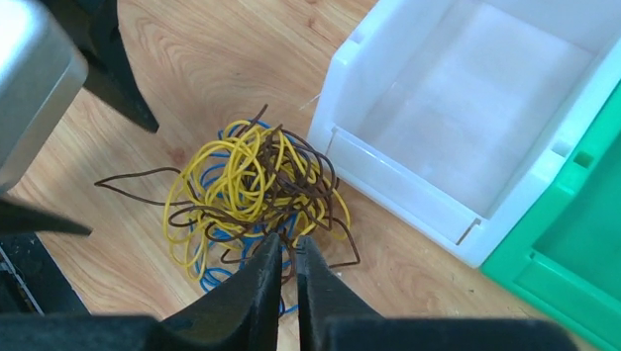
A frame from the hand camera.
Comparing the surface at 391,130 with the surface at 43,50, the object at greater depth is the surface at 391,130.
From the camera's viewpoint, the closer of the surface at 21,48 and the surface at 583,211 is the surface at 21,48.
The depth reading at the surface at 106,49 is 18.8 centimeters.
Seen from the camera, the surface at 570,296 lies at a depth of 20.3 centimeters.
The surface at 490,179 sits 26.7 centimeters from the camera.
